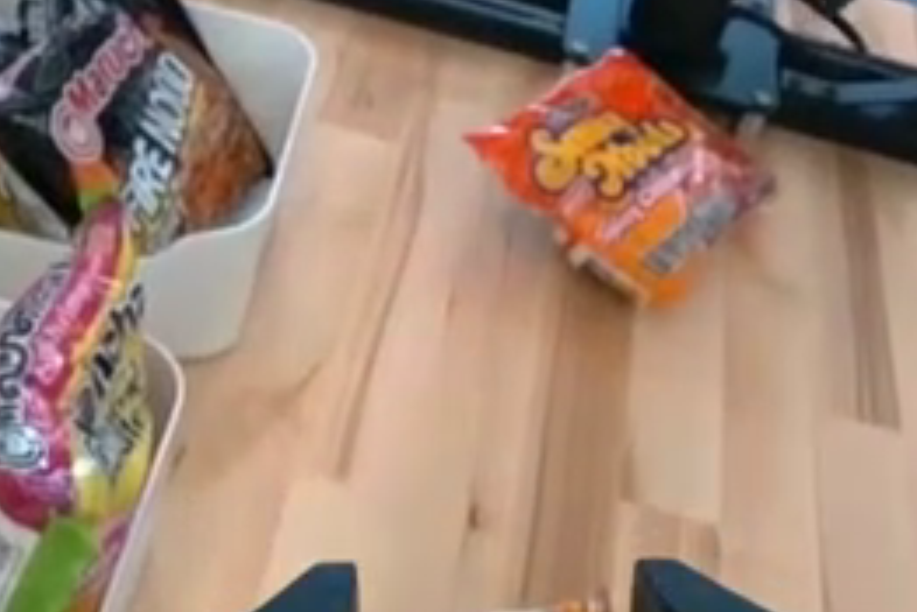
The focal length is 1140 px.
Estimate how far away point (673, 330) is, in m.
0.546
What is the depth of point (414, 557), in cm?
43.8
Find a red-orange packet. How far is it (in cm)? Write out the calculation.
Location: (607, 155)
Opposite edges: (539, 102), (709, 248)
Size in the image = sqrt((709 - 539)^2 + (248 - 102)^2) = 224 px
Actual size: about 10.7 cm
Depth = focal length * actual size / size in the image = 1140 * 10.7 / 224 = 54.5 cm
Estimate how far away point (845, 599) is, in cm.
46.5
